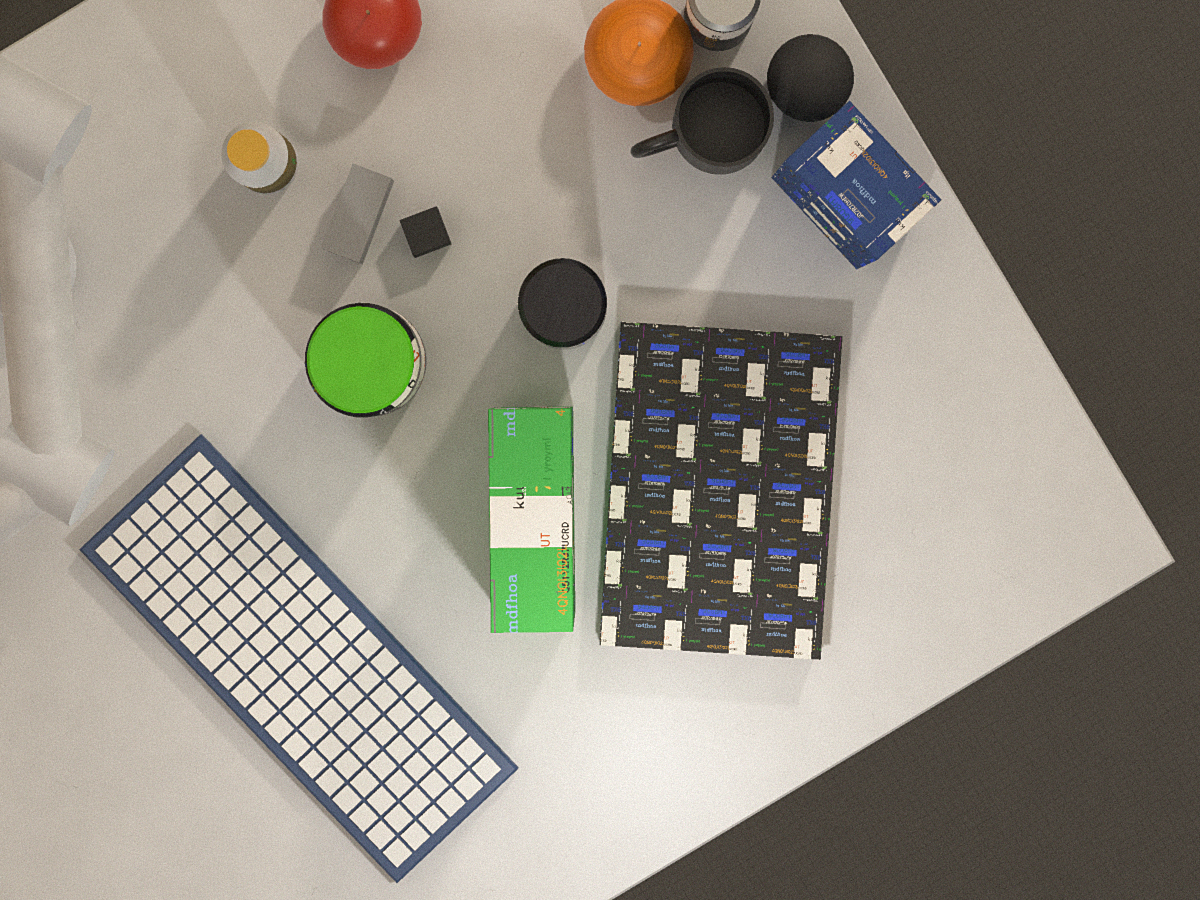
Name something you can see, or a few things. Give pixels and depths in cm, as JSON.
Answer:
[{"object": "bottle", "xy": [259, 158], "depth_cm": 213.7}, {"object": "box", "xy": [531, 519], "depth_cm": 208.1}]

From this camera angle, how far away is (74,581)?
2.273 m

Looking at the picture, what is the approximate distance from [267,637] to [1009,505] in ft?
1.921

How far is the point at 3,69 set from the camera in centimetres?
199.2

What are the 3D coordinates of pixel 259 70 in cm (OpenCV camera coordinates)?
(-26.4, -29.5, 226.4)

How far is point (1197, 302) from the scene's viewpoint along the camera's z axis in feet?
9.585

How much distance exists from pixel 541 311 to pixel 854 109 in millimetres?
272

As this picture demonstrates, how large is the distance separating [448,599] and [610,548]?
0.445ft

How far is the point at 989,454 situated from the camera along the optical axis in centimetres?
227.0

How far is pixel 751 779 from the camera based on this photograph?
2.276 meters

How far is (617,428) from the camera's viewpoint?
2.242 metres

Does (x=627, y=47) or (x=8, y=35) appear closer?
(x=627, y=47)

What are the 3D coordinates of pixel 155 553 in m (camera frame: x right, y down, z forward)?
(-0.344, 0.080, 2.255)

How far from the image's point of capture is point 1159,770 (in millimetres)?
2932

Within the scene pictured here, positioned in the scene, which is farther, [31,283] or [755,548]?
[755,548]

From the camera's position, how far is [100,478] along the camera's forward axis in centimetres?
215.8

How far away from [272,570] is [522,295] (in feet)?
1.002
